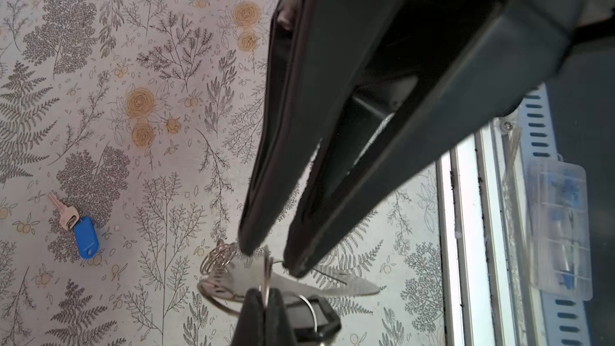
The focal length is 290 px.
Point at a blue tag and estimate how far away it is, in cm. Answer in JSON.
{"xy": [86, 234], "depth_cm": 33.2}
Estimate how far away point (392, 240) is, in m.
0.324
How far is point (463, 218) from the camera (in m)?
0.326
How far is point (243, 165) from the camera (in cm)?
35.4
